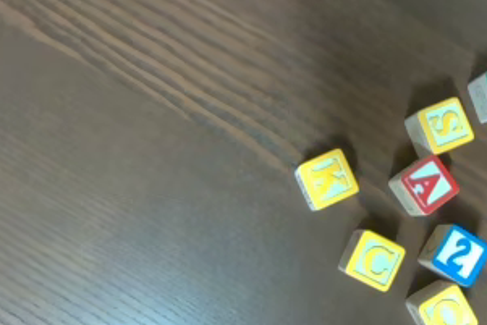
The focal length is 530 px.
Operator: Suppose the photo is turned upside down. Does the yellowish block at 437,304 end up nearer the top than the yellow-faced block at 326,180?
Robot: yes
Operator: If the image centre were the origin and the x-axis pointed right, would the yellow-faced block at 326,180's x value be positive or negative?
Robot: positive
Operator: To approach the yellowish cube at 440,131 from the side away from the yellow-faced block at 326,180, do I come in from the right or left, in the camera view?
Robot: right
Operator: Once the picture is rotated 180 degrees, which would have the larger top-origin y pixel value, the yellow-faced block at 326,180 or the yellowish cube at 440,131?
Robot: the yellowish cube
